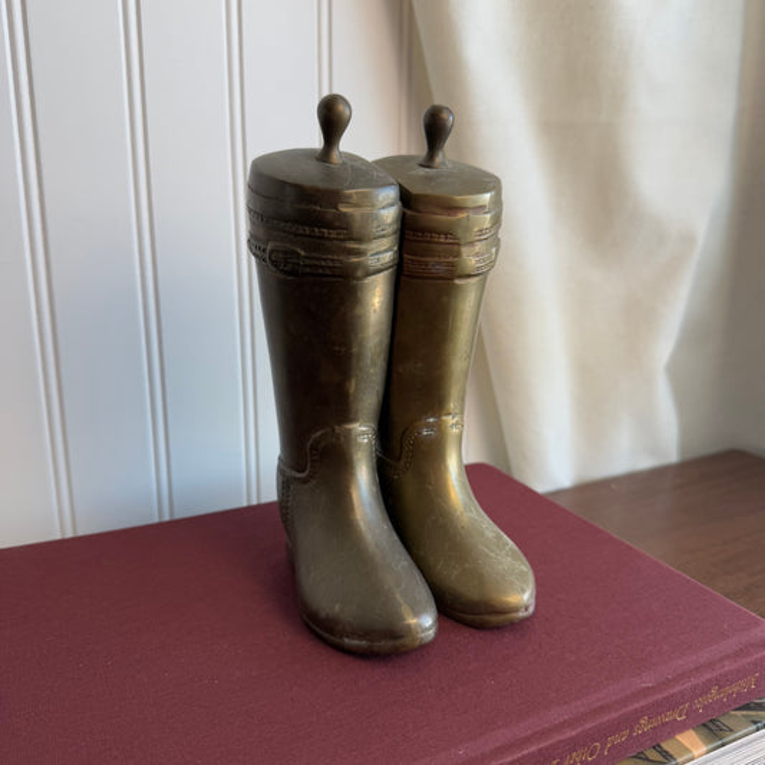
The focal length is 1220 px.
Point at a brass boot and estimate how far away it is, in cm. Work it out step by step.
Position in the image: (335, 385)
Edges: (322, 101), (360, 652)
Apparent size = √((360 − 322)² + (652 − 101)²) = 552 px
True size ≈ 20.0 cm
Depth = focal length × true size / apparent size = 1220 × 20.0 / 552 = 44.2 cm
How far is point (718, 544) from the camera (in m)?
0.604
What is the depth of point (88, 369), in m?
0.552
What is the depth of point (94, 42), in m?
0.508
